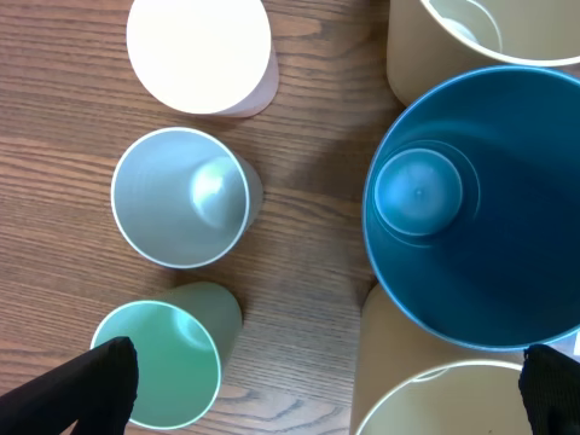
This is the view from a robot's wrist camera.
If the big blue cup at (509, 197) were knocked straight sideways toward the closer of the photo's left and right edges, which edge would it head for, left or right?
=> right
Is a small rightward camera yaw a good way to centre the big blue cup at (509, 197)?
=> yes
